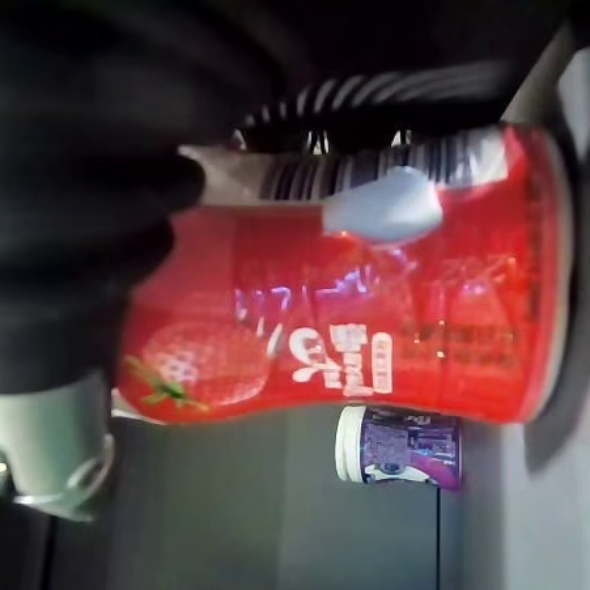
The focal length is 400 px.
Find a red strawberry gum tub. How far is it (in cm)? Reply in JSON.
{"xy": [395, 275], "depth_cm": 7.6}
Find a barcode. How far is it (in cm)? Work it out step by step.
Position in the image: (468, 160)
Opposite edges: (262, 186), (504, 154)
Size in pixels = sqrt((504 - 262)^2 + (186 - 154)^2) = 244 px
Real size: about 4.8 cm
Depth = focal length * real size / size in pixels = 400 * 4.8 / 244 = 7.9 cm
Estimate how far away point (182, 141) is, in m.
0.063
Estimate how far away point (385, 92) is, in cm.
8.1
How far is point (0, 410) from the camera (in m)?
0.080
